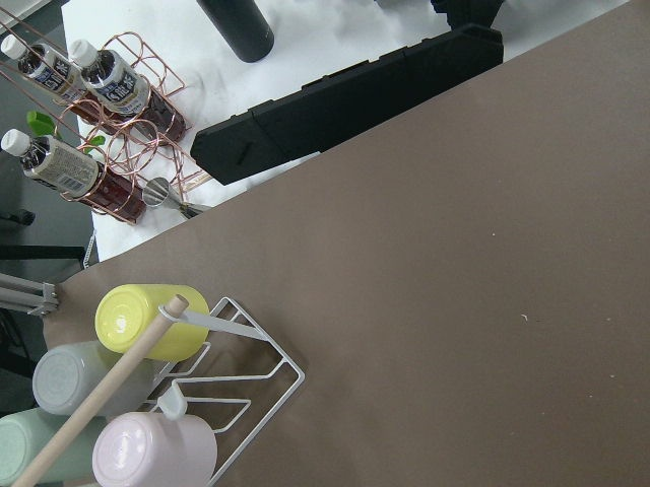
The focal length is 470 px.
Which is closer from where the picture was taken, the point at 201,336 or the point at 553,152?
the point at 201,336

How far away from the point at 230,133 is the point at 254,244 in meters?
0.138

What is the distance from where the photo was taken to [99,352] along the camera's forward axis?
40.6 cm

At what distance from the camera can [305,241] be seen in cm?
53.5

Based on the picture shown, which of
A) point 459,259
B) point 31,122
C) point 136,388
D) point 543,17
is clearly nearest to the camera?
point 136,388

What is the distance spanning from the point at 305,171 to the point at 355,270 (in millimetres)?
138

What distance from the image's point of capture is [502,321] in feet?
1.468

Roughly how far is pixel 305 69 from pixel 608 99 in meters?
0.430

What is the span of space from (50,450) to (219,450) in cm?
18.1

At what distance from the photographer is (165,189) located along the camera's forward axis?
612mm

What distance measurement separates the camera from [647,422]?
38.9 centimetres

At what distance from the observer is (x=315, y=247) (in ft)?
1.738

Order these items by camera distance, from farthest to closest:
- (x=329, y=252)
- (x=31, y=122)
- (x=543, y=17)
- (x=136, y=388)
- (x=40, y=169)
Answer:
(x=31, y=122) → (x=543, y=17) → (x=40, y=169) → (x=329, y=252) → (x=136, y=388)

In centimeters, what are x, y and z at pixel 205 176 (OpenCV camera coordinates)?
(-18.3, -10.7, 72.2)

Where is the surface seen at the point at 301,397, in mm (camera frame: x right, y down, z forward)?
(-25, 156, 486)

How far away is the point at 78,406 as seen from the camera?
0.382 m

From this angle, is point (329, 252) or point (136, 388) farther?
point (329, 252)

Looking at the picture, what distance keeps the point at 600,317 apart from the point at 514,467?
0.504ft

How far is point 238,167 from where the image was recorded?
63.8 centimetres

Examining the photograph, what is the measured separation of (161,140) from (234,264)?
0.879 feet

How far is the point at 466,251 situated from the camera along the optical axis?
1.562 feet

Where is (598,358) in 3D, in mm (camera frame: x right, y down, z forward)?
(240, 99, 414)

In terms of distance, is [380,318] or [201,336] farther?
[380,318]
